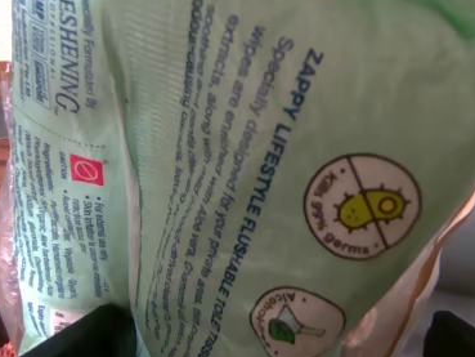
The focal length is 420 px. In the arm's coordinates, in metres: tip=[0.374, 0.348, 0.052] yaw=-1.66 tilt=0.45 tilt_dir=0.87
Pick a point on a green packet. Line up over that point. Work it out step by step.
Green packet: at (278, 96)
Where the gripper would land: (271, 329)
Offset right in the image ≈ 0.011 m
Offset up in the image ≈ 0.051 m
Image right, in the arm's axes = (cos(yaw), sin(yaw)) = (cos(-1.66), sin(-1.66)) = (-0.089, -0.996)
Image up, in the arm's axes = (-sin(yaw), cos(yaw)) = (0.996, -0.089)
Move = offset right × image right + offset up × image up = 0.011 × (-0.089, -0.996) + 0.051 × (0.996, -0.089) = (0.050, -0.015) m
Target = tip + move = (0.374, 0.348) + (0.050, -0.015) = (0.424, 0.333) m
Distance to move = √(0.050² + (-0.015)²) = 0.052 m
Lined up before moving (within 0.02 m)? 0.052 ≥ 0.02, so no
